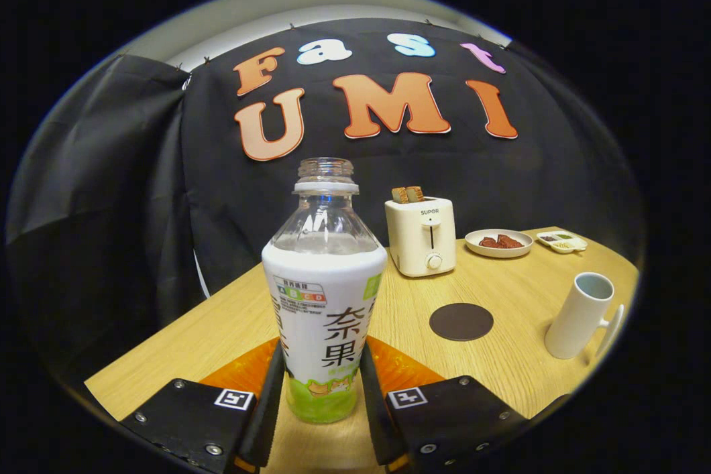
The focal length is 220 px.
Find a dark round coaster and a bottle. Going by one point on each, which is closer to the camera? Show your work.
Dark round coaster: at (461, 320), depth: about 22.6 cm
Bottle: at (324, 253), depth: about 8.1 cm
Compare the depths: 8.1 < 22.6
Closer: bottle
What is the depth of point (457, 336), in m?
0.204
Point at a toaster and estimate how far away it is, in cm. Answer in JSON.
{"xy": [422, 241], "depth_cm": 34.9}
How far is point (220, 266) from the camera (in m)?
0.812
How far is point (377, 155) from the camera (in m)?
0.550
